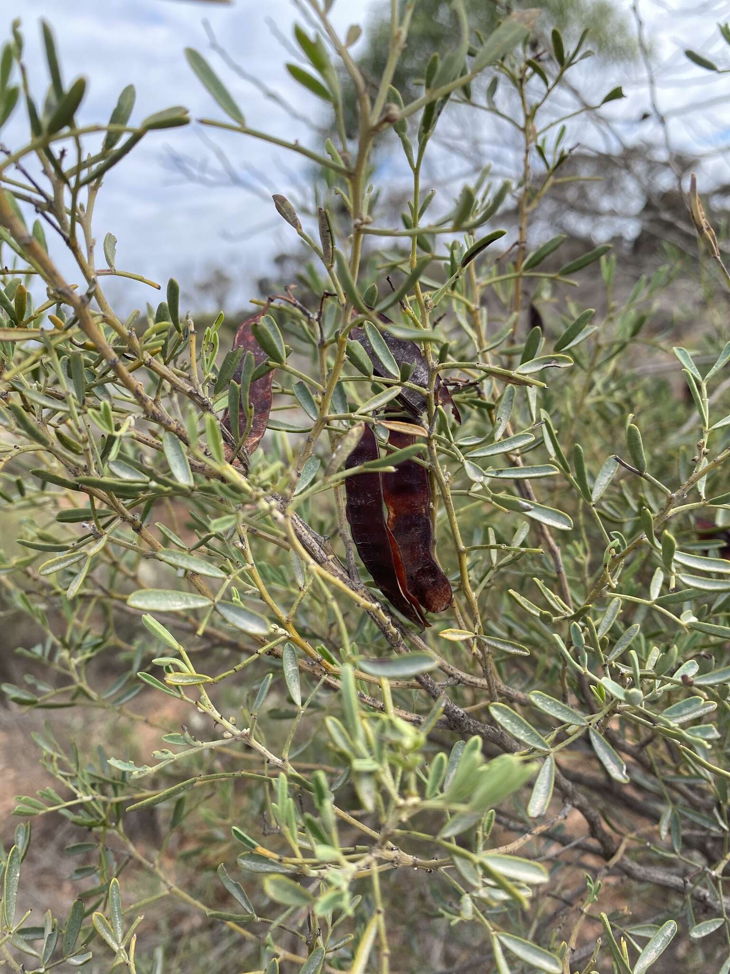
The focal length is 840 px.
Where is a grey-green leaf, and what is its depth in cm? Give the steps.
Position in the image: (166, 600)
Edge pixels: (127, 599), (209, 601)
Apparent size = √((209 - 127)² + (601 - 599)²) = 82 px
Physical size ≈ 2.1 cm
Depth = focal length · physical size / apparent size = 840 · 2.1 / 82 = 21.5 cm
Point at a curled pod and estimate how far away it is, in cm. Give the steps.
Position in the image: (376, 529)
Edge pixels: (362, 432), (417, 624)
Apparent size = √((417 - 362)² + (624 - 432)²) = 200 px
Physical size ≈ 6.7 cm
Depth = focal length · physical size / apparent size = 840 · 6.7 / 200 = 28.1 cm
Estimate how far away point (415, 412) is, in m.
0.285
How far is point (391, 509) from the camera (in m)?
0.291
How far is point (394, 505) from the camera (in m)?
0.290
